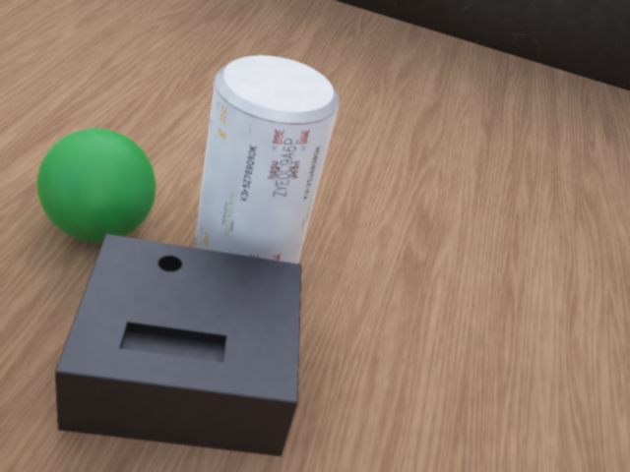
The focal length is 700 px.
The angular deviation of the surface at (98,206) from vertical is 16 degrees.
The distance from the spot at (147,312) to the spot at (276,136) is 0.11 m.
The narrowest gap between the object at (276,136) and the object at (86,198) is 0.03 m.
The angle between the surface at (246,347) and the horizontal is 0 degrees.
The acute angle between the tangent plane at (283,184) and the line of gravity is 0 degrees.
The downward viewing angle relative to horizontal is 39 degrees.
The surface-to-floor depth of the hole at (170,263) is 0.01 m.
